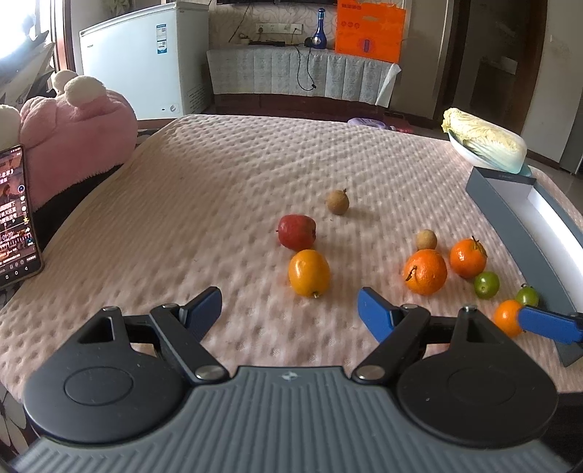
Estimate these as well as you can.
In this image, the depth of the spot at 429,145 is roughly 462 millimeters.
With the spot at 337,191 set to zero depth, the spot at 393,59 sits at 1075 millimeters.
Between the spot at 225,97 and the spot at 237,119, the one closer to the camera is the spot at 237,119.
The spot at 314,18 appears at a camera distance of 1550 millimeters.
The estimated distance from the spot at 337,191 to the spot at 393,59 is 1584 millimeters.
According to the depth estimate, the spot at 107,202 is 286 millimeters from the camera.
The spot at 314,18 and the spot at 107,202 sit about 2004 millimeters from each other.
